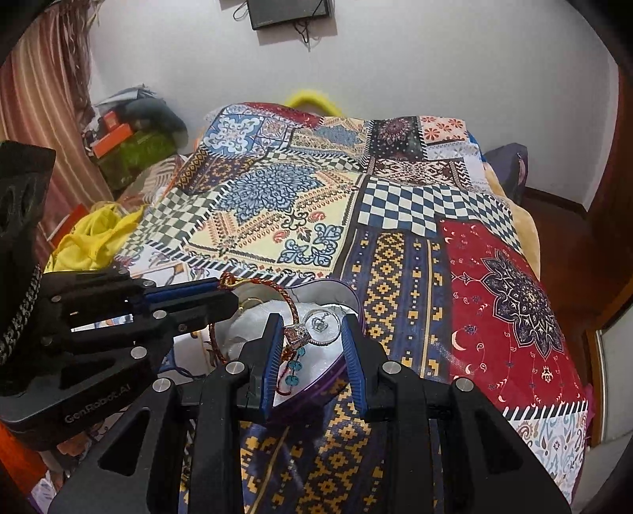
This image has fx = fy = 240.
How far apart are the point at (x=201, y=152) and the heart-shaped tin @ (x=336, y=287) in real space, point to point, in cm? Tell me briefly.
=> Measured point to point, the point at (x=201, y=152) and the heart-shaped tin @ (x=336, y=287) are 48.3 cm apart.
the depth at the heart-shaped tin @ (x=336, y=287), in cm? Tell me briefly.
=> The heart-shaped tin @ (x=336, y=287) has a depth from the camera of 15.8 cm.
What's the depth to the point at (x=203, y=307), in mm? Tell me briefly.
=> Measured from the camera, the point at (x=203, y=307) is 118 mm away.
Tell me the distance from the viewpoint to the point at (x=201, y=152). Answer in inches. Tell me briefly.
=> The distance from the camera to the point at (x=201, y=152) is 18.6 in.
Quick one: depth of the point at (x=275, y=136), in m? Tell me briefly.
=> The point at (x=275, y=136) appears at a camera distance of 0.505 m.
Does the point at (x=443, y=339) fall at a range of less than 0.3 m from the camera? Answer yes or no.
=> yes
